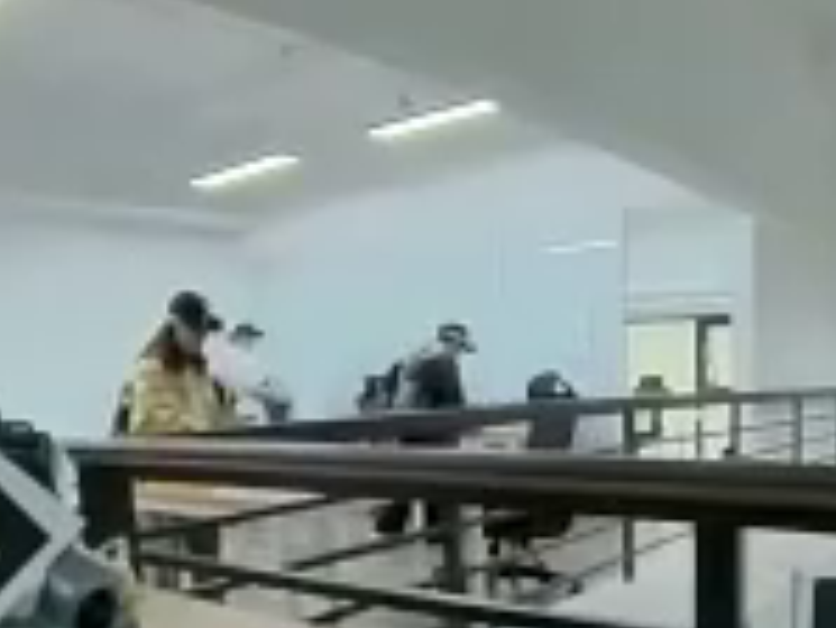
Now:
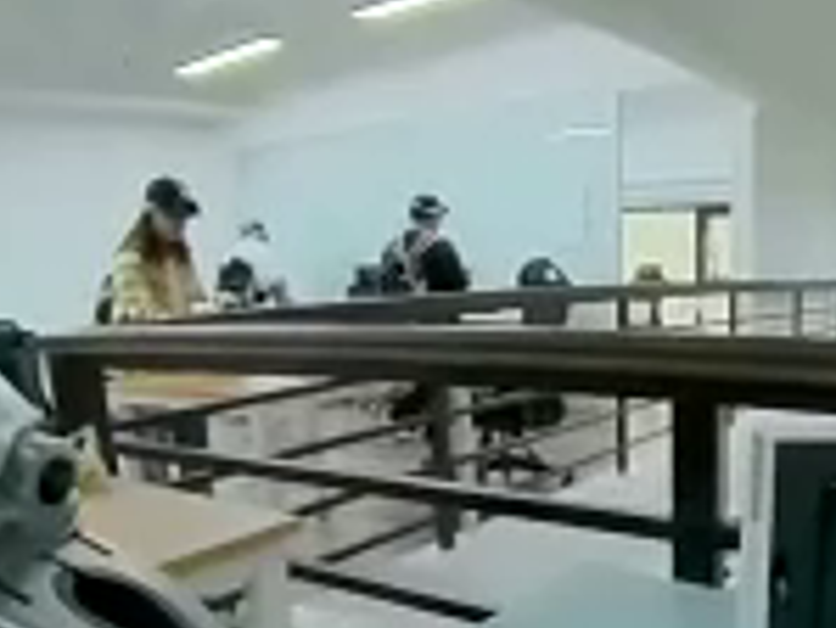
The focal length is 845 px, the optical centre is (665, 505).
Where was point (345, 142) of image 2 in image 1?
[357, 254]
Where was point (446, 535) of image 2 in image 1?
out of view
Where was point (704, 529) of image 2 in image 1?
out of view
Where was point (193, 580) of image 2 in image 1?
out of view
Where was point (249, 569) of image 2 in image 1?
out of view
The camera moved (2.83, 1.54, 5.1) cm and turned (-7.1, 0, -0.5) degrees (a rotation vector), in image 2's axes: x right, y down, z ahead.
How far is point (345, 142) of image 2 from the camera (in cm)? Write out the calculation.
Match in image 1: (357, 254)
Lens distortion: too large to triangulate
Estimated depth ≈ 522.0 cm
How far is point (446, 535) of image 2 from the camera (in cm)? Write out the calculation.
Match in image 1: out of view, so can't triangulate
Estimated depth ≈ 304.7 cm
